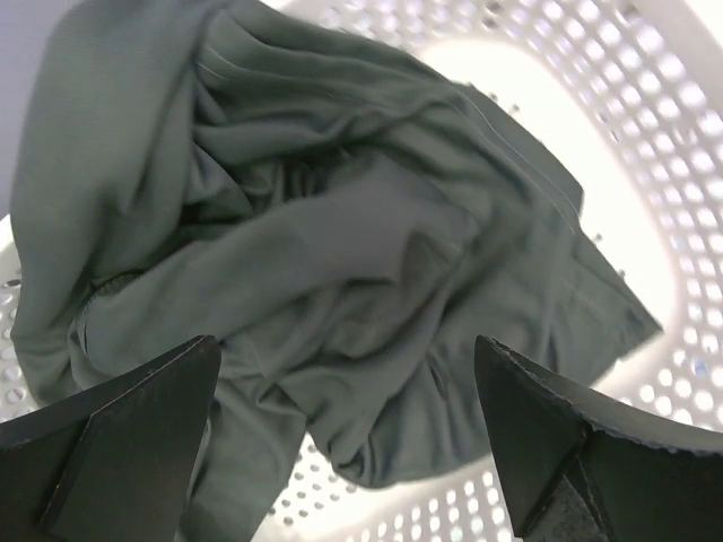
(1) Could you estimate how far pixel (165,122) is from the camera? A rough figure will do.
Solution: 15 cm.
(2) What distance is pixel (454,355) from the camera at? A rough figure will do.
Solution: 22 cm.
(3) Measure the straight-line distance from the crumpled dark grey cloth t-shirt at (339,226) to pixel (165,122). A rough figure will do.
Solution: 7 cm.
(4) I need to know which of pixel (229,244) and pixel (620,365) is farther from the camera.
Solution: Pixel (620,365).
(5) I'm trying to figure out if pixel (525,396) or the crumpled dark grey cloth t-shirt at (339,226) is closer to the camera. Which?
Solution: Pixel (525,396).
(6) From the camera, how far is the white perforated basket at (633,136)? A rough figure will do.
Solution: 18 cm.
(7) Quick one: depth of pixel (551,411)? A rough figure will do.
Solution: 9 cm.
